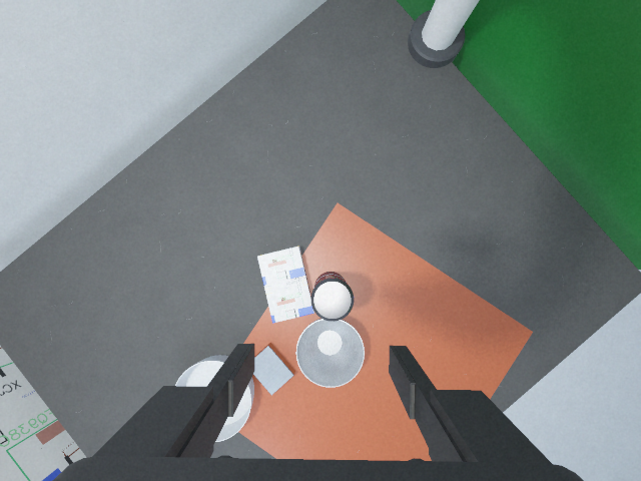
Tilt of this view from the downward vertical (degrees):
3
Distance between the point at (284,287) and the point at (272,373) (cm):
13.8
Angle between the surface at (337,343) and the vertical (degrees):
87
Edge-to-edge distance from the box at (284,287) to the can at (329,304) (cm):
0.7
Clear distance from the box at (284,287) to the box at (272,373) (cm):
3.6
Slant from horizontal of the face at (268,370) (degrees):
0
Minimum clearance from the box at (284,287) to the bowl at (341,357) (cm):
1.3
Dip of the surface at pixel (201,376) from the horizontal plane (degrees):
0
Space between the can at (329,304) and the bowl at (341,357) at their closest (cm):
1.4
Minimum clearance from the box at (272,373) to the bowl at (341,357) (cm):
2.8
